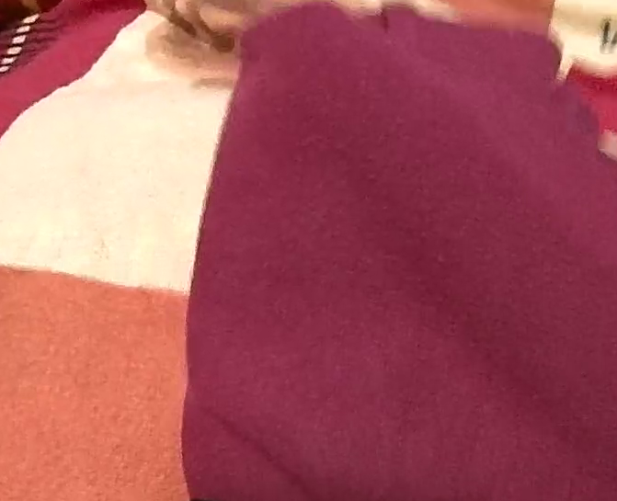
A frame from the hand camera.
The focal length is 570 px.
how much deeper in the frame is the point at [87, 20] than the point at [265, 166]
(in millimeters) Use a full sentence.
Subtracting the depth of the point at [265, 166] from that of the point at [87, 20] gives 177mm.
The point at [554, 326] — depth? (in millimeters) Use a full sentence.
The point at [554, 326] sits 105mm from the camera.
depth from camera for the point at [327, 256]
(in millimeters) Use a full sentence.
The point at [327, 256] is at a depth of 117mm.
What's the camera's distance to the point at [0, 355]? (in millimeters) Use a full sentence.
From the lens, the point at [0, 355] is about 138mm away.
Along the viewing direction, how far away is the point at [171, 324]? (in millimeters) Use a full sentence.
In this image, the depth of the point at [171, 324] is roughly 140mm.
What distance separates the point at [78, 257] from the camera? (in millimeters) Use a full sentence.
The point at [78, 257] has a depth from the camera of 155mm.
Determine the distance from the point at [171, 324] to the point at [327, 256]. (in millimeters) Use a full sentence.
The 3D distance between the point at [171, 324] and the point at [327, 256] comes to 49mm.
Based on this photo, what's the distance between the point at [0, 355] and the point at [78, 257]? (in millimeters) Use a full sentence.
Taking depth into account, the point at [0, 355] and the point at [78, 257] are 35mm apart.
